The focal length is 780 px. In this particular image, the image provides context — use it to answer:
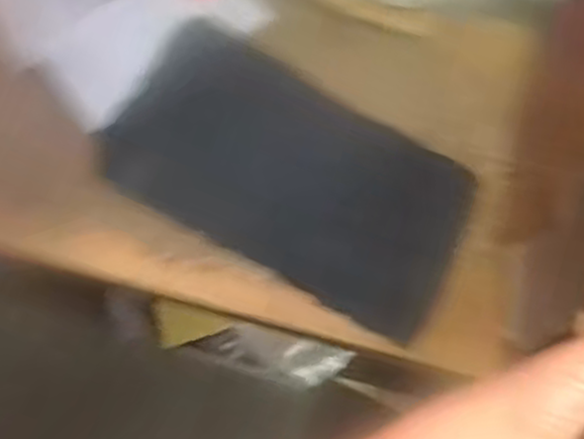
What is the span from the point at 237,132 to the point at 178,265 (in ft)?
0.374

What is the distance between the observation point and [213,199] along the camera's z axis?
0.636 m

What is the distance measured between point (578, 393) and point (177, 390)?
889 millimetres

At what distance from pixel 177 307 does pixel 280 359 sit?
6.10 inches

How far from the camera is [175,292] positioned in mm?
631

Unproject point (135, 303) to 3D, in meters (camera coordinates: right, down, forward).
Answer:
(-0.204, 0.110, 1.098)

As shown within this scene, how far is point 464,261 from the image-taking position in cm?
62.4

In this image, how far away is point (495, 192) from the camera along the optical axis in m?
0.643

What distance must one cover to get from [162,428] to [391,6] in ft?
2.370

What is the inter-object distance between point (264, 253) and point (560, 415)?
1.175 ft

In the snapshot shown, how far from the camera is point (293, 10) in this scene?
670mm

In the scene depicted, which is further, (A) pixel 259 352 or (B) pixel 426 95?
(A) pixel 259 352

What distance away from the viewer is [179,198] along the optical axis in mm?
639

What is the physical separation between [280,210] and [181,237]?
79mm

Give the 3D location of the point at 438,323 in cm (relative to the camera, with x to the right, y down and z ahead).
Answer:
(11.6, 8.2, 61.7)

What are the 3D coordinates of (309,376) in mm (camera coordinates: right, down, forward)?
(25, 200, 1030)

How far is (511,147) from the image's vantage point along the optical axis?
0.648m

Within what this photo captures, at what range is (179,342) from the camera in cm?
108.2

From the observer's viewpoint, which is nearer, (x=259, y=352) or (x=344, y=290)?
(x=344, y=290)

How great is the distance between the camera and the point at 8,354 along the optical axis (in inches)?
65.47
